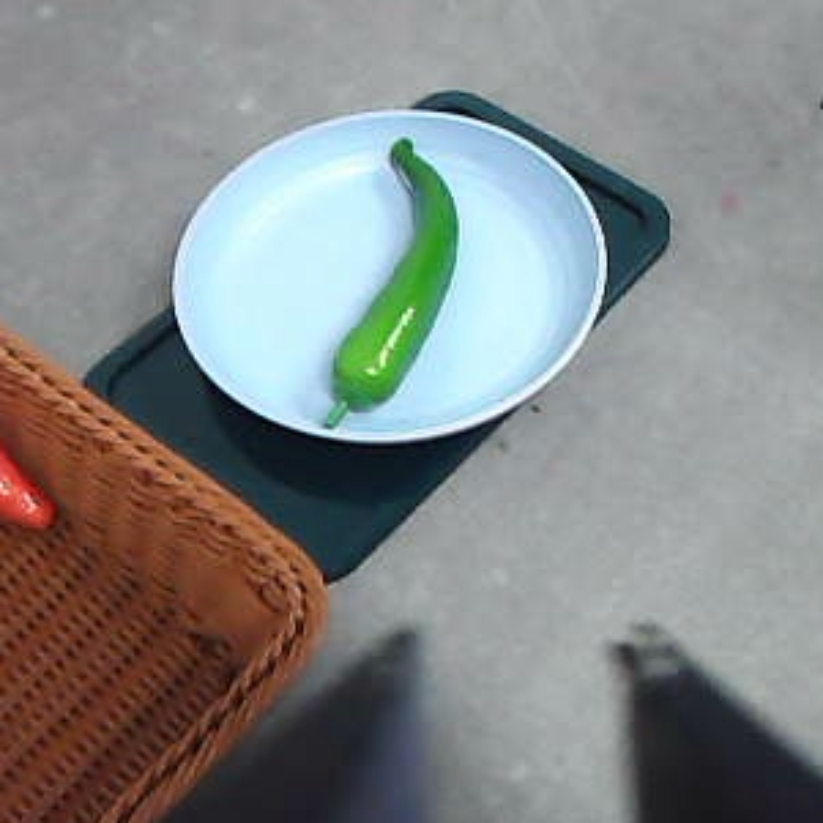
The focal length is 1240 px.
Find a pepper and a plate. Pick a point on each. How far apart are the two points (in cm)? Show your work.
Pepper: at (373, 362), depth ≈ 55.0 cm
Plate: at (293, 244), depth ≈ 61.5 cm
Difference across the image ≈ 7.7 cm
Depth difference = 61.5 − 55.0 = 6.5 cm
Total distance = √(difference across the image² + depth difference²) = √(7.7² + 6.5²) = 10.1 cm
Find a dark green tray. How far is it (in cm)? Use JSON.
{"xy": [334, 496], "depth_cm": 53.6}
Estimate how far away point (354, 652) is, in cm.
50.0
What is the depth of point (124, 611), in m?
0.500
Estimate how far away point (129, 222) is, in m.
0.633
